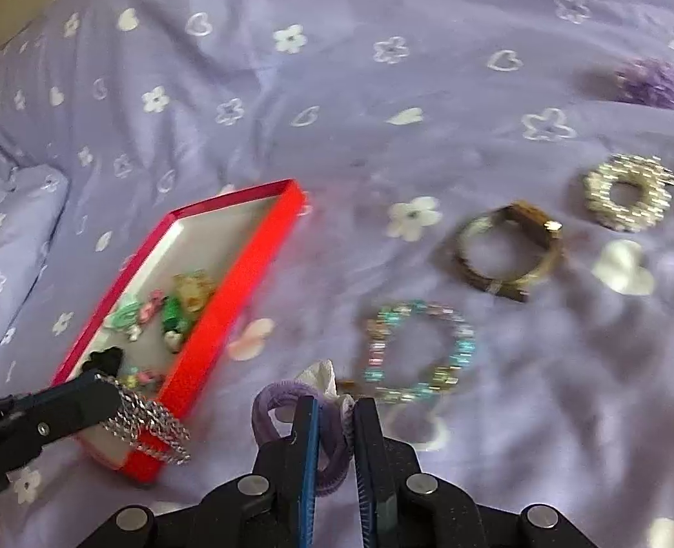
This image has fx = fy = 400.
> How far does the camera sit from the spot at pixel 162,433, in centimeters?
18.0 centimeters
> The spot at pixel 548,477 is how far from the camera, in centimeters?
12.7 centimeters
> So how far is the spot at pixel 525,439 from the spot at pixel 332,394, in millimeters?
86 millimeters
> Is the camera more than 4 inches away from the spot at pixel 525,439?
Yes
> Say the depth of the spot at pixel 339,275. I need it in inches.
11.0 inches
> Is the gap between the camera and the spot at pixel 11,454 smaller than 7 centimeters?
No
